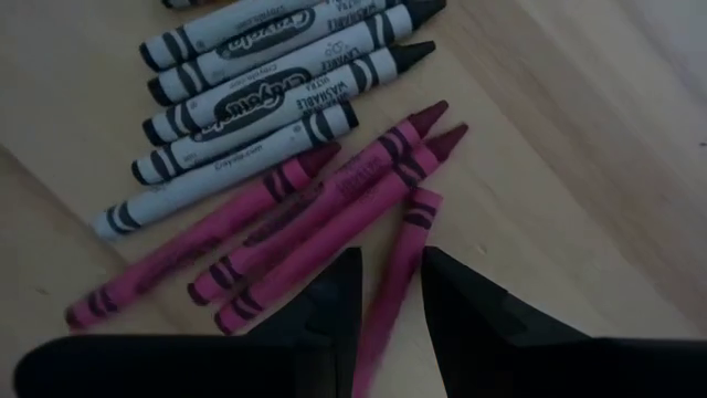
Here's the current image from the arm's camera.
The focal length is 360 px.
Laterally, the grey crayon at (327,125) lies away from the gripper tips by 18 millimeters left.
Lining the jaws up with the magenta crayon at (259,296) requires a translation of 38 millimeters left and 4 millimeters down.
In this camera frame, the fingers aim at the grey crayon at (327,125) once they move up.
